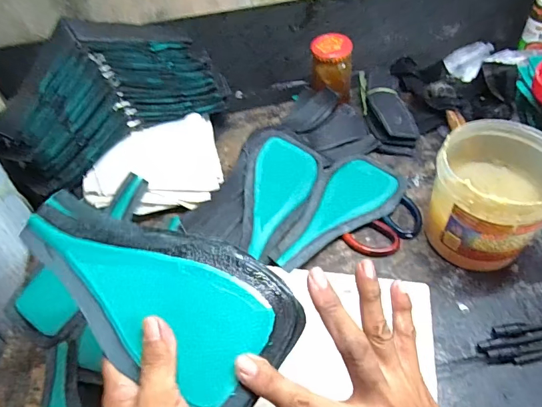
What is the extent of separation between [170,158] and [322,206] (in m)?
0.228

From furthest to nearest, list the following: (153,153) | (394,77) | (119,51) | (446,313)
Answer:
(394,77) → (153,153) → (119,51) → (446,313)

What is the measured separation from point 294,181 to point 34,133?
13.03 inches

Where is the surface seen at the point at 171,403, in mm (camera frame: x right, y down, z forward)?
(-57, 115, 232)

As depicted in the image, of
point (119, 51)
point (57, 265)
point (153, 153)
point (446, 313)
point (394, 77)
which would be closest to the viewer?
point (57, 265)

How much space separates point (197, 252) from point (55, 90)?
345 mm

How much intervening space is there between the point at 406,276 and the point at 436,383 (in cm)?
12.2

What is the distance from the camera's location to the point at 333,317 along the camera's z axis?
9.40 inches

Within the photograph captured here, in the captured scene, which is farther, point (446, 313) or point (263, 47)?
point (263, 47)

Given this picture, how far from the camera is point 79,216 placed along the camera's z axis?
1.021ft

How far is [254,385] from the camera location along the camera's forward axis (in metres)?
0.241

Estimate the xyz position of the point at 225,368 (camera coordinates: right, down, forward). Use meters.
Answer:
(-0.029, 0.105, 0.254)

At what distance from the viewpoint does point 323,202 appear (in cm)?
51.6

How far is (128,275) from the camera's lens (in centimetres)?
28.2

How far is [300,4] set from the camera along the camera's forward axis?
604 mm

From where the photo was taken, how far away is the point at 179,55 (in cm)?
55.6

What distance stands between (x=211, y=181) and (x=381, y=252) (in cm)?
24.5

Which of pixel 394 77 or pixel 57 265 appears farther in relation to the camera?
pixel 394 77

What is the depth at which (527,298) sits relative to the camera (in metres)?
0.418

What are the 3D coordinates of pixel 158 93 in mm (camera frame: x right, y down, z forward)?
(-156, -154, 553)

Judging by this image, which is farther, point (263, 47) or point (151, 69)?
point (263, 47)

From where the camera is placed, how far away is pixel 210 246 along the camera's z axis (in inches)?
11.23

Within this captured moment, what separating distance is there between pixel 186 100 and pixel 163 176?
119mm
